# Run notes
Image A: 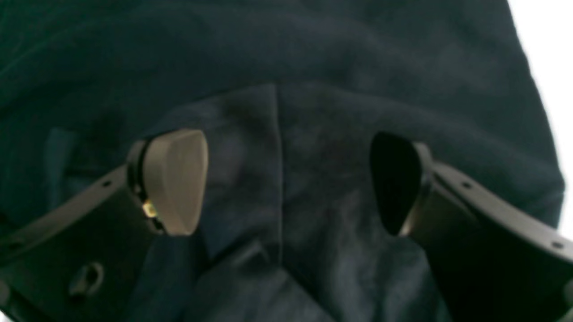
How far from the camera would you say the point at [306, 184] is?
175 mm

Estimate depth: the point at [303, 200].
175 mm

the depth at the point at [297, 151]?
175 mm

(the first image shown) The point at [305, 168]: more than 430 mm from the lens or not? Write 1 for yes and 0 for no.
0

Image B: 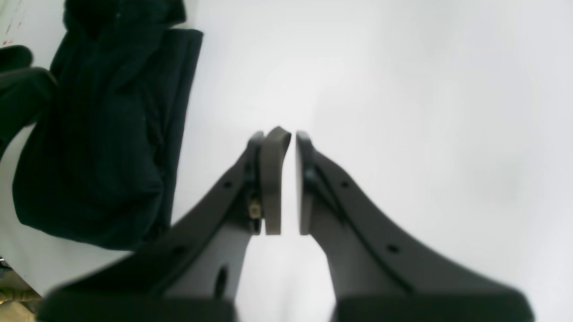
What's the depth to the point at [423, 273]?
51 mm

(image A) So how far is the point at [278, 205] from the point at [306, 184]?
25 mm

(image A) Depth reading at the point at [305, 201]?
175 mm

